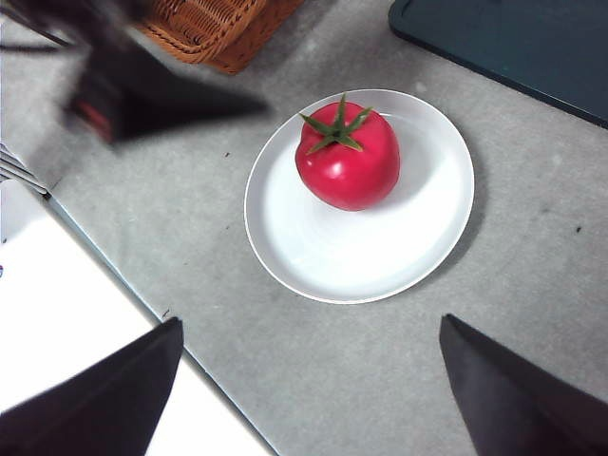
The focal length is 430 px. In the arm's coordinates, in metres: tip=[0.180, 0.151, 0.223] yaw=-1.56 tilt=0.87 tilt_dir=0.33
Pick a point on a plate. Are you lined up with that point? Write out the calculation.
Plate: at (380, 256)
Where the gripper would land, going straight down: (413, 387)
Error right in the image: about -0.014 m
Error up in the image: about 0.093 m
Image right, in the arm's axes = (cos(yaw), sin(yaw)) = (cos(-1.56), sin(-1.56)) = (0.011, -1.000)
Image up, in the arm's axes = (-sin(yaw), cos(yaw)) = (1.000, 0.011)
Move = error right * image right + error up * image up = -0.014 * (0.011, -1.000) + 0.093 * (1.000, 0.011) = (0.093, 0.015) m
Target = tip + move = (0.180, 0.151) + (0.093, 0.015) = (0.273, 0.166) m
Length of the move = sqrt(0.093^2 + 0.015^2) = 0.094 m
Lined up (within 0.02 m)? 0.094 >= 0.02, so no
